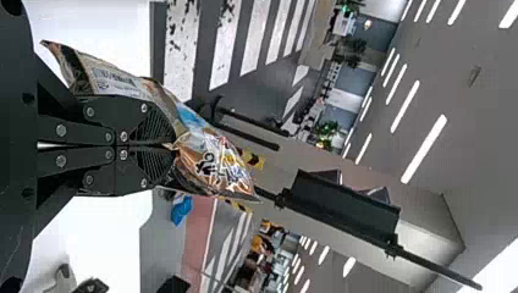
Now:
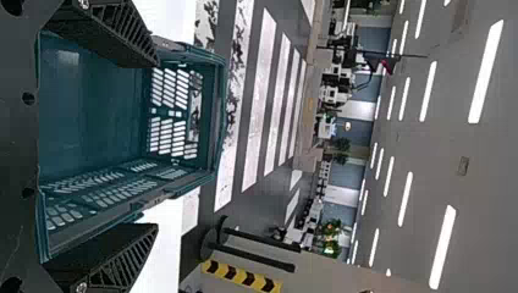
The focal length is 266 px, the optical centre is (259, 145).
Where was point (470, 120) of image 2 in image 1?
[502, 24]
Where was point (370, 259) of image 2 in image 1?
[357, 158]
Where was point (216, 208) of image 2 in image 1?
[212, 86]
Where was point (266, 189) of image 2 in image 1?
[267, 79]
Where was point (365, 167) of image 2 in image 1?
[376, 74]
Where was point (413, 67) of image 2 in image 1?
out of view
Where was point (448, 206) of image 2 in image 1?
[442, 116]
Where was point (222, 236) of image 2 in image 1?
[217, 114]
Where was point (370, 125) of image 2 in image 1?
[394, 27]
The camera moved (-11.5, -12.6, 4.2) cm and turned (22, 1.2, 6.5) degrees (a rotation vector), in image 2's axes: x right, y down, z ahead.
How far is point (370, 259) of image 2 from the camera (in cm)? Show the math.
In image 1: (357, 158)
Lens distortion: small
Without the rotation = (357, 158) rotated by (-22, -1.2, -6.5) degrees = (366, 255)
Parallax in x = 366 − 370 = -4 px, too small to triangulate
Depth by eye ≈ 842.6 cm
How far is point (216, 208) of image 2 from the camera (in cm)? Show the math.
In image 1: (212, 86)
Lens distortion: small
Without the rotation = (212, 86) rotated by (-22, -1.2, -6.5) degrees = (206, 195)
Parallax in y = 195 − 208 = -13 px
Pixels from centre = 195 − 145 = 50 px
Depth = (focal length × move down − pixels from centre × move ahead) / parallax = (266 × (-12.6) − 50 × 4.2) / (-13) = (-3351.6 − 210) / (-13) = -3561.6 / (-13) = 274.0 cm
